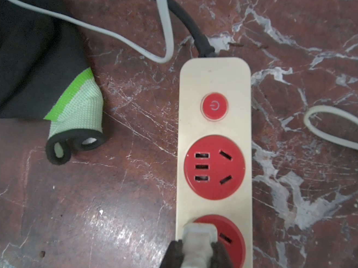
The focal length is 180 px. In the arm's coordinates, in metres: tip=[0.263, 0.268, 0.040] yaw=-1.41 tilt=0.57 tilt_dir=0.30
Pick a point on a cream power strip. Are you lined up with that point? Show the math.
Cream power strip: at (215, 78)
Spot straight below the gripper: (200, 222)
Offset right in the image ≈ 0.010 m
Offset up in the image ≈ 0.091 m
Image right, in the arm's axes = (cos(yaw), sin(yaw)) = (cos(-1.41), sin(-1.41)) = (0.160, -0.987)
Image up, in the arm's axes = (-sin(yaw), cos(yaw)) = (0.987, 0.160)
Move = offset right * image right + offset up * image up = 0.010 * (0.160, -0.987) + 0.091 * (0.987, 0.160) = (0.091, 0.005) m
Goal = tip + move = (0.263, 0.268) + (0.091, 0.005) = (0.354, 0.273) m
Length of the move = sqrt(0.091^2 + 0.005^2) = 0.091 m
Lined up (within 0.02 m)? 0.091 >= 0.02, so no
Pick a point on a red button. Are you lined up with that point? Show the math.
Red button: at (214, 106)
Spot straight below the gripper: (200, 222)
Offset right in the image ≈ 0.010 m
Offset up in the image ≈ 0.074 m
Image right, in the arm's axes = (cos(yaw), sin(yaw)) = (cos(-1.41), sin(-1.41)) = (0.160, -0.987)
Image up, in the arm's axes = (-sin(yaw), cos(yaw)) = (0.987, 0.160)
Move = offset right * image right + offset up * image up = 0.010 * (0.160, -0.987) + 0.074 * (0.987, 0.160) = (0.075, 0.002) m
Goal = tip + move = (0.263, 0.268) + (0.075, 0.002) = (0.338, 0.270) m
Length of the move = sqrt(0.075^2 + 0.002^2) = 0.075 m
Lined up (within 0.02 m)? 0.075 >= 0.02, so no
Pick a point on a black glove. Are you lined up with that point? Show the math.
Black glove: at (24, 50)
Spot straight below the gripper: (200, 222)
Offset right in the image ≈ -0.135 m
Offset up in the image ≈ 0.120 m
Image right, in the arm's axes = (cos(yaw), sin(yaw)) = (cos(-1.41), sin(-1.41)) = (0.160, -0.987)
Image up, in the arm's axes = (-sin(yaw), cos(yaw)) = (0.987, 0.160)
Move = offset right * image right + offset up * image up = -0.135 * (0.160, -0.987) + 0.120 * (0.987, 0.160) = (0.097, 0.152) m
Goal = tip + move = (0.263, 0.268) + (0.097, 0.152) = (0.360, 0.420) m
Length of the move = sqrt(0.097^2 + 0.152^2) = 0.180 m
Lined up (within 0.02 m)? 0.180 >= 0.02, so no
